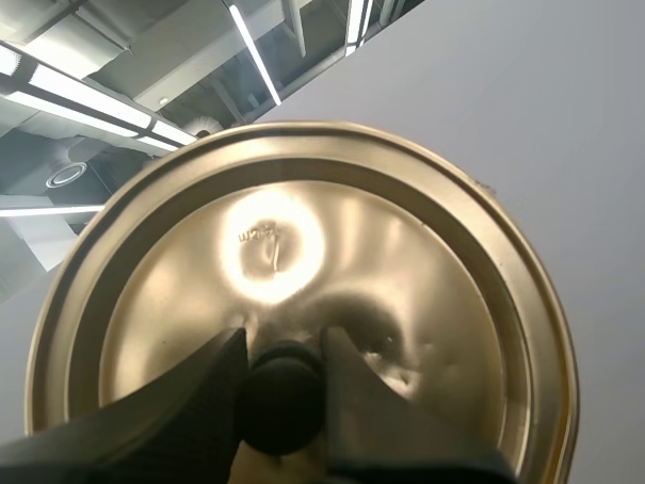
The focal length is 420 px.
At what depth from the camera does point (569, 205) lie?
366 millimetres

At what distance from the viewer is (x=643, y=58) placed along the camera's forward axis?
36.1cm

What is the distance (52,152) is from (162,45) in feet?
2.586

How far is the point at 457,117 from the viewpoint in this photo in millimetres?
373

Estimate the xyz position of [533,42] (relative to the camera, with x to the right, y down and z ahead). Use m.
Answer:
(0.192, -0.182, 0.371)

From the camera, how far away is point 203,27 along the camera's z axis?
7.224 feet

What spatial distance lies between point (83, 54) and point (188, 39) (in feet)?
1.716

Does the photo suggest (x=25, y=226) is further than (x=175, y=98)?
No

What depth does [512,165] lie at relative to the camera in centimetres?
36.9

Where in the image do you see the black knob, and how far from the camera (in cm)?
(283, 404), 11.4 cm

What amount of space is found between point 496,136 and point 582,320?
0.608 feet

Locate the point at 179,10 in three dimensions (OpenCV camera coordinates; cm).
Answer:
(-69.6, -113.2, 201.4)

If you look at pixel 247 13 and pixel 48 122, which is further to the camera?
pixel 247 13

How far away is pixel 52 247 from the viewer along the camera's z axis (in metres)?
2.082

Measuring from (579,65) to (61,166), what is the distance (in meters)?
2.310

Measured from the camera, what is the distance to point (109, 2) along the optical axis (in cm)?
178.8

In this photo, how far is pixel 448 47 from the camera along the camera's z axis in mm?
375

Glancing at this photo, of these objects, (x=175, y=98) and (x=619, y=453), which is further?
(x=175, y=98)
